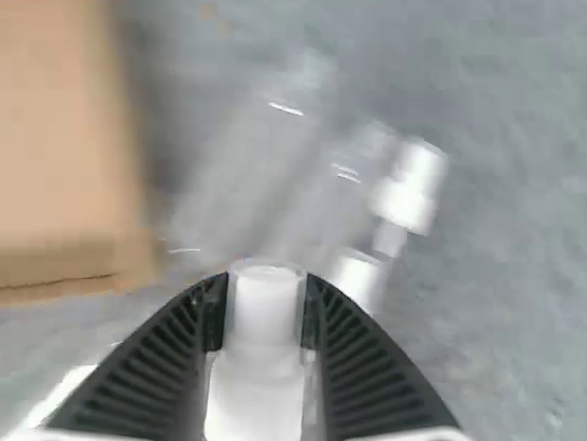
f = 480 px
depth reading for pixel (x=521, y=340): 259 mm.
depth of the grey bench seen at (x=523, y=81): 251 mm.
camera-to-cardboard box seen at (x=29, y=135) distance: 247 mm.
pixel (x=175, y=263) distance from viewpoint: 246 mm.
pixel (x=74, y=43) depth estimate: 246 mm.
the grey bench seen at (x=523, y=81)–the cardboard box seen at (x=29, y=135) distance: 255 mm.
